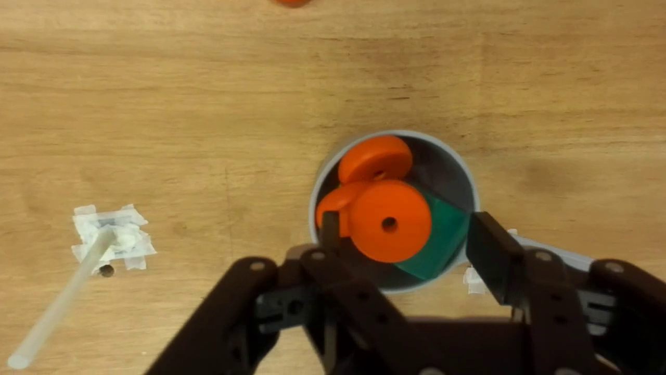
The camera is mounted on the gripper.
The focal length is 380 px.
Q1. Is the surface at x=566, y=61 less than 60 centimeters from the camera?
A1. Yes

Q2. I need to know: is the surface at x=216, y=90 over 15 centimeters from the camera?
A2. Yes

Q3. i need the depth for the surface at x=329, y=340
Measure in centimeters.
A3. 10.5 centimeters

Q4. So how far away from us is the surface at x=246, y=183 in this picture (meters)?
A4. 0.239 meters

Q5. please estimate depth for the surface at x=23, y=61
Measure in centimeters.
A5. 21.0 centimeters

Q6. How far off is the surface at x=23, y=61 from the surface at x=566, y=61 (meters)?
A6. 0.317 meters

